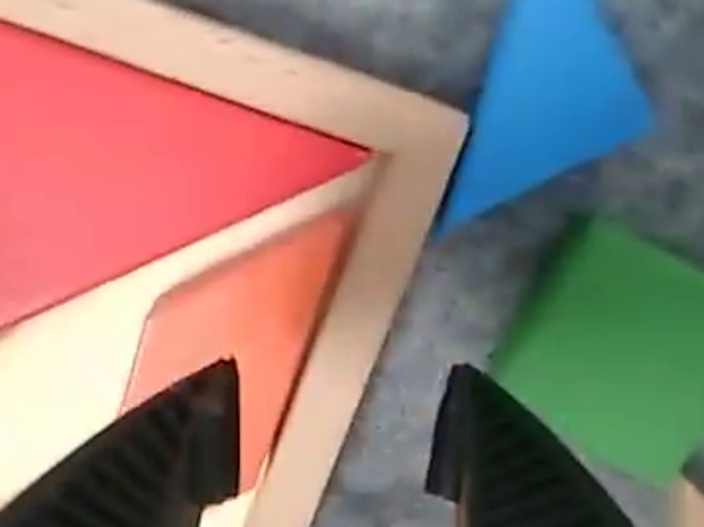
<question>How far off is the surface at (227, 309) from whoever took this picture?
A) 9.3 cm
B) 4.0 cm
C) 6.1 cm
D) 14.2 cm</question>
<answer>D) 14.2 cm</answer>
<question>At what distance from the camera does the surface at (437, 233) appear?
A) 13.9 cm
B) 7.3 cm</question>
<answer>A) 13.9 cm</answer>
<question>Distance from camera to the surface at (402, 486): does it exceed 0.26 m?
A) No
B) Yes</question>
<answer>A) No</answer>
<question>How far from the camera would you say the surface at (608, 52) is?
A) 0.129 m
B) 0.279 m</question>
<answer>A) 0.129 m</answer>
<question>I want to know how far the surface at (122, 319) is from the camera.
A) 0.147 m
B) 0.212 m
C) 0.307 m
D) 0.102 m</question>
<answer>A) 0.147 m</answer>
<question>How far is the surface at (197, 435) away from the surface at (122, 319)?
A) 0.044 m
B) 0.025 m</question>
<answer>A) 0.044 m</answer>
